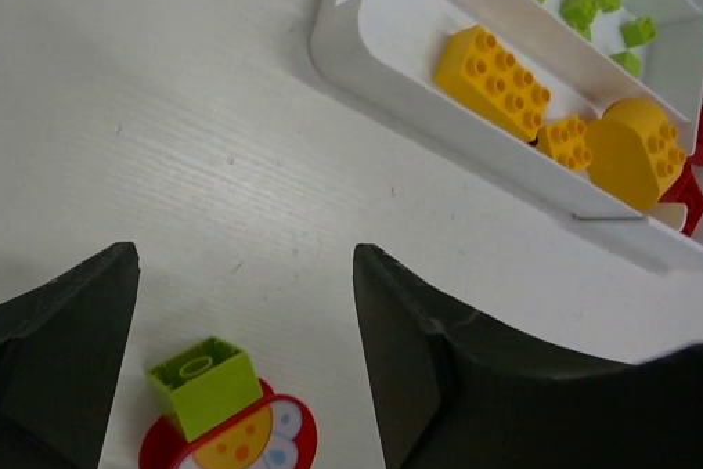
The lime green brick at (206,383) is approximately 33 mm in width.
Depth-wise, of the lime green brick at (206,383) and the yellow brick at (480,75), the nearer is the lime green brick.
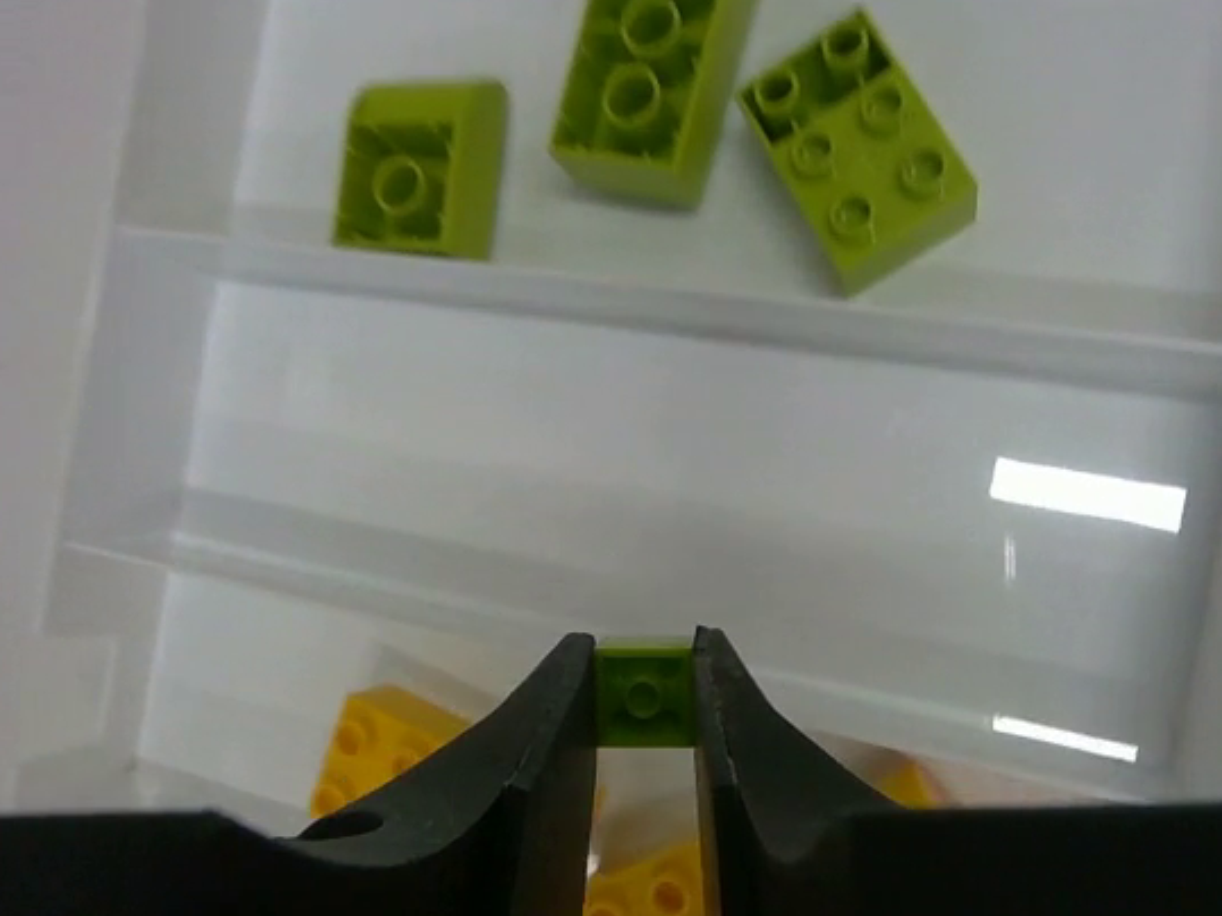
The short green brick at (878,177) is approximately 32 mm in width.
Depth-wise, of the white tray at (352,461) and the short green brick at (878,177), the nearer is the short green brick.
